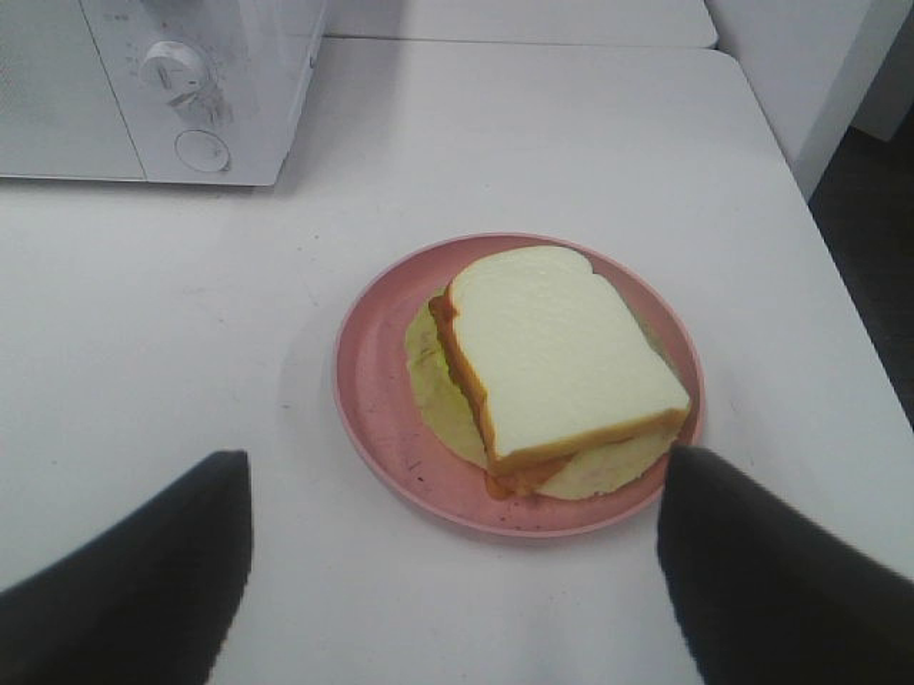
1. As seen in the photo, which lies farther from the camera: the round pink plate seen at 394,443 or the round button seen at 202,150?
The round button.
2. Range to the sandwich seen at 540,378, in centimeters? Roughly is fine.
It's roughly 37 cm from the lens.
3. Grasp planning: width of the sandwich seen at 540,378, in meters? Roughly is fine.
The sandwich seen at 540,378: about 0.12 m.
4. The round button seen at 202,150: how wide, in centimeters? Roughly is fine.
Probably around 4 cm.
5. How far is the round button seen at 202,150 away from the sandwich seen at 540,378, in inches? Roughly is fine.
Somewhere around 11 in.
